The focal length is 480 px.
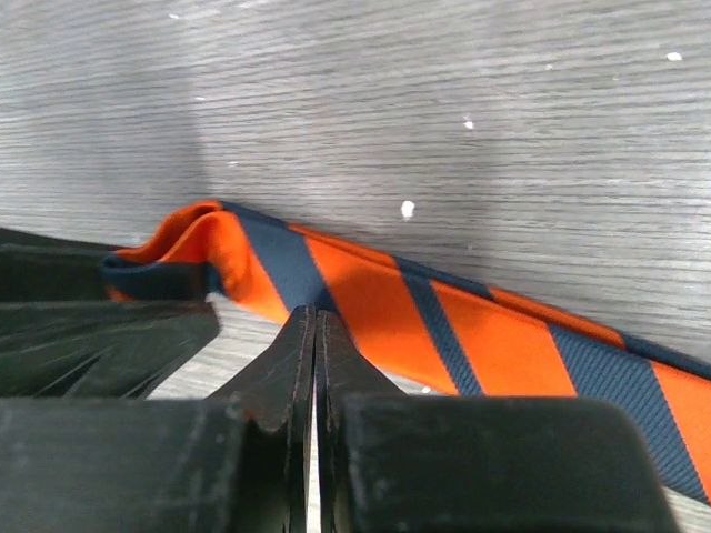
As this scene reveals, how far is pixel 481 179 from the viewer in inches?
5.22

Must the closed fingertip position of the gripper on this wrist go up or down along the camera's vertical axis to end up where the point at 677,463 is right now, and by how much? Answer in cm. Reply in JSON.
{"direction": "down", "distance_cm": 3.3}

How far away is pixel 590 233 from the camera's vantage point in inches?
5.02

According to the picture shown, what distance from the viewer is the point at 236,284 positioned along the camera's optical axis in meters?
0.162

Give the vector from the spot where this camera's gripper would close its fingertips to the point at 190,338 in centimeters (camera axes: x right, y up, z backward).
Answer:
(-4.0, -0.6, -0.2)

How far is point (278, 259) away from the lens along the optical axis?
0.154 m

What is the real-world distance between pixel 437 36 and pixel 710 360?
0.356ft

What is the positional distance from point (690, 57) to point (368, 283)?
0.093 m

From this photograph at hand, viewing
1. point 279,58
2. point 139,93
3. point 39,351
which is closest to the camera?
point 39,351

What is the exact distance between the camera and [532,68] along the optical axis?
0.119 metres

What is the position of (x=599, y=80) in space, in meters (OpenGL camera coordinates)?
(0.056, 0.043, -0.115)

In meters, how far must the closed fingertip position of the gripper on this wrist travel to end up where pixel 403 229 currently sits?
0.040

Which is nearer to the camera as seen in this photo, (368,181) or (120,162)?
(368,181)

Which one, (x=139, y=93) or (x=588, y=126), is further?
(x=139, y=93)

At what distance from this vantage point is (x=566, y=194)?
0.126m

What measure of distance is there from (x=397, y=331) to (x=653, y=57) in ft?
0.301

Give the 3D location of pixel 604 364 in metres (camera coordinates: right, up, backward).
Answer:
(0.065, -0.026, -0.129)

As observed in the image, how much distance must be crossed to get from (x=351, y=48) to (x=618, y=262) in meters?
0.091

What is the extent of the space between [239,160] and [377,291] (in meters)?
0.064

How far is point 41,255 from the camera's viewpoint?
13.5 centimetres

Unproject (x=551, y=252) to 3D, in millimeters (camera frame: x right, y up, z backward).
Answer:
(52, 4, -133)

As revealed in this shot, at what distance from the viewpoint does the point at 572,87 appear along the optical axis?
11.7cm

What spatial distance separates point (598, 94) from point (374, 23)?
58 mm

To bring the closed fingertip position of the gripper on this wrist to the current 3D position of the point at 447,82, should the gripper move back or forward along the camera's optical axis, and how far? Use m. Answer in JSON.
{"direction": "back", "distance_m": 0.022}

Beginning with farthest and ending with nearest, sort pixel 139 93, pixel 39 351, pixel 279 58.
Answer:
pixel 139 93, pixel 279 58, pixel 39 351

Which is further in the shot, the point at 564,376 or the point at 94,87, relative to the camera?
the point at 94,87

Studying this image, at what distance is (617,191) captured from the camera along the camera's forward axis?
12.2 cm
